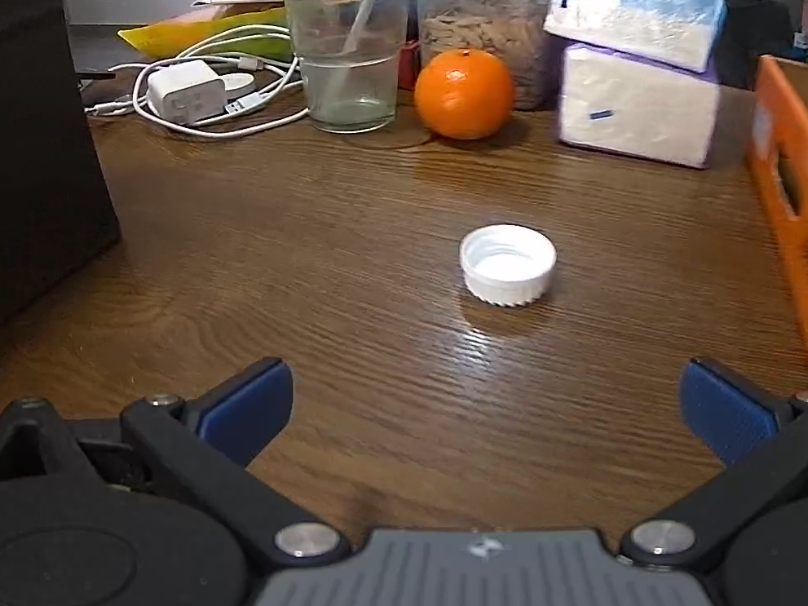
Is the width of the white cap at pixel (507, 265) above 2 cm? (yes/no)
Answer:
Yes.
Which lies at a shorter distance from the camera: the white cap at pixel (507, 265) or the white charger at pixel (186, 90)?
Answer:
The white cap.
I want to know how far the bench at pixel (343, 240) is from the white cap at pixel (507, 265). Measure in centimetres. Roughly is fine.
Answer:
9 cm.
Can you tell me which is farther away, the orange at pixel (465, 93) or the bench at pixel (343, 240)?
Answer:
The orange.
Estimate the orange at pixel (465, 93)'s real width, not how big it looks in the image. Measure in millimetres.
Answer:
62 mm.
